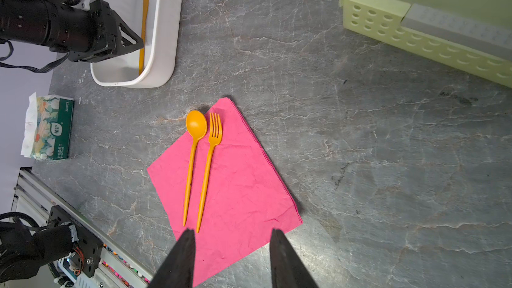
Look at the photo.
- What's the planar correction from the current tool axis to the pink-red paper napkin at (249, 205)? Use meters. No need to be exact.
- Aligning the claw with the pink-red paper napkin at (249, 205) in the end effector's frame takes 0.03 m right and 0.14 m down.
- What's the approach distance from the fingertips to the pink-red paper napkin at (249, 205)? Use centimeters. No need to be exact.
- The fingertips would draw even with the pink-red paper napkin at (249, 205) after a forward move of 15 cm.
